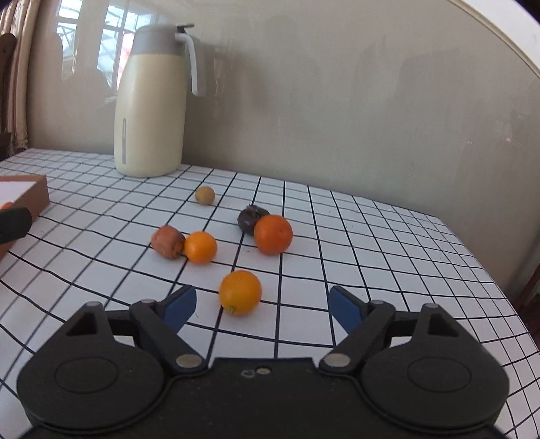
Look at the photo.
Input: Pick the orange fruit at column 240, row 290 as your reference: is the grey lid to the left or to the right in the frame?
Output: left
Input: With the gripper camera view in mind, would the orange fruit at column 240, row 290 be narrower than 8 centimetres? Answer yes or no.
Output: yes
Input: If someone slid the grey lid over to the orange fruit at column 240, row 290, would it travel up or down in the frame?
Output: down
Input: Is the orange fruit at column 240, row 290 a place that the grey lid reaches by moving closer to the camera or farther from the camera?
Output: closer
